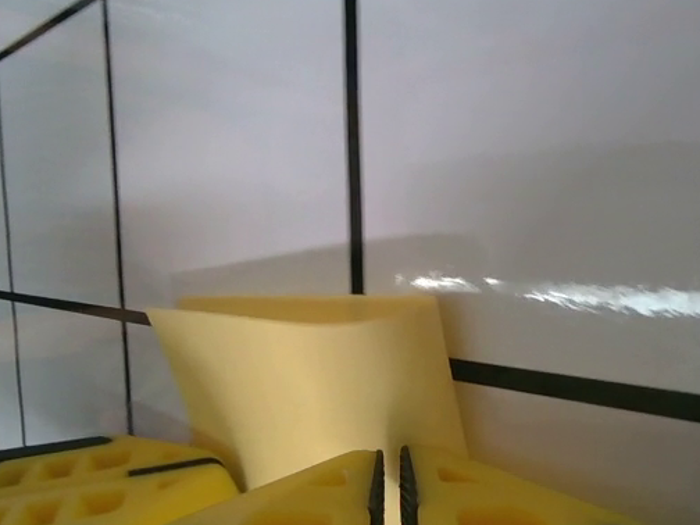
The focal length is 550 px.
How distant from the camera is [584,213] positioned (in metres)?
0.08

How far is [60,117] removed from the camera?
0.655 feet

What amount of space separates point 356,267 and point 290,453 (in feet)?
0.15

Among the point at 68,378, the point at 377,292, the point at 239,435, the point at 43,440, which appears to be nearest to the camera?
the point at 377,292

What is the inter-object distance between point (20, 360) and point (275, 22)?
7.89 inches

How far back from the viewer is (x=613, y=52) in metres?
0.08

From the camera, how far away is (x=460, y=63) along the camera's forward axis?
0.302 ft

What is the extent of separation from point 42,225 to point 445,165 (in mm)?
182

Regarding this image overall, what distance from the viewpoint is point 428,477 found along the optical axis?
0.08 meters

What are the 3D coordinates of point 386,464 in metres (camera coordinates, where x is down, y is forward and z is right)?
(0.038, 0.102, 0.007)

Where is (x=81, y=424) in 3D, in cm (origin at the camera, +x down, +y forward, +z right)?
(6.0, 20.6, -9.9)

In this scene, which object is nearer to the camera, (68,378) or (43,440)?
(68,378)

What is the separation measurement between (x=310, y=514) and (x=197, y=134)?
10.5 cm

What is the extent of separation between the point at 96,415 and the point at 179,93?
0.12 m

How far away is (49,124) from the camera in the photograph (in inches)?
8.13

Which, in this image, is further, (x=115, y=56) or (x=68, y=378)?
(x=68, y=378)

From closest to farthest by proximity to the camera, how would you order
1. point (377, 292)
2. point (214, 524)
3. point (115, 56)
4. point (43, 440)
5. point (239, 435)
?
point (214, 524) → point (377, 292) → point (239, 435) → point (115, 56) → point (43, 440)

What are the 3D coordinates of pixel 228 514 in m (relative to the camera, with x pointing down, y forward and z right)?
(0.031, 0.068, -0.015)

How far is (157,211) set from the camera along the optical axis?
0.16 meters

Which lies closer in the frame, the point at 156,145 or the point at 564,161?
the point at 564,161

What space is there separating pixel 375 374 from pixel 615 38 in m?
0.07

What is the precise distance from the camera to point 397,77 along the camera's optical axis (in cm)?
10.1

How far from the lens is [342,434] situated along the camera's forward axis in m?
0.11
